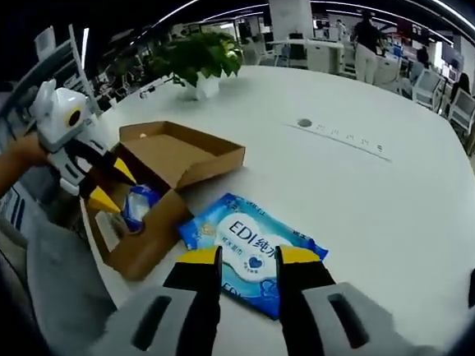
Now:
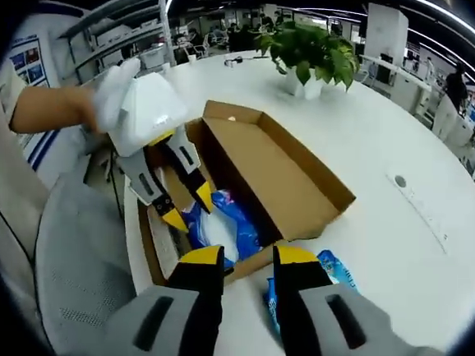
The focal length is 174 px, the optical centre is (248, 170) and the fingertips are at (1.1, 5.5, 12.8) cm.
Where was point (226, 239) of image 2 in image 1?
[145, 212]
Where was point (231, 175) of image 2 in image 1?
[144, 171]
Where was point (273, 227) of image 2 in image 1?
[166, 185]
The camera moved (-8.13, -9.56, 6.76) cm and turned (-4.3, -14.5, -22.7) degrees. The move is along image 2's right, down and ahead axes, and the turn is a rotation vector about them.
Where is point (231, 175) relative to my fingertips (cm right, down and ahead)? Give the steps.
Match in image 1: (144, 171)
Lens distortion: too large to triangulate
Depth by eye ≈ 27.0 cm
Right of the camera = (x - centre x) * depth / focal length = (231 - 248) * 27.0 / 174 = -2.6 cm
Down from the camera = (y - centre y) * depth / focal length = (175 - 170) * 27.0 / 174 = 0.8 cm
Offset = (right, down, depth) - fingertips = (-2.6, 0.8, 27.0) - (1.1, 5.5, 12.8) = (-3.7, -4.7, 14.2) cm
If I closed now, would that point be between the fingertips? no
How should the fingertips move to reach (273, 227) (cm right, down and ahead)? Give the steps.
Match in image 1: (166, 185)
Lens distortion: small
With the camera's turn undone = (166, 185) rotated by (4.3, 14.5, 22.7) degrees = (217, 149)
Shift in y = 149 - 227 = -78 px
Pixels from centre = 149 - 170 = -21 px
Depth = (focal length * move down - pixels from centre * move ahead) / shift = (174 * (-9.56) - (-21) * 6.76) / (-78) = (-1663.44 - (-141.96)) / (-78) = -1521.48 / (-78) = 19.5 cm
Right of the camera ≈ 3.0 cm
Down from the camera ≈ 6.7 cm
Offset = (right, down, depth) - fingertips = (3.0, 6.7, 19.5) - (1.1, 5.5, 12.8) = (1.9, 1.2, 6.7) cm
If I closed now, would that point be between the fingertips? no
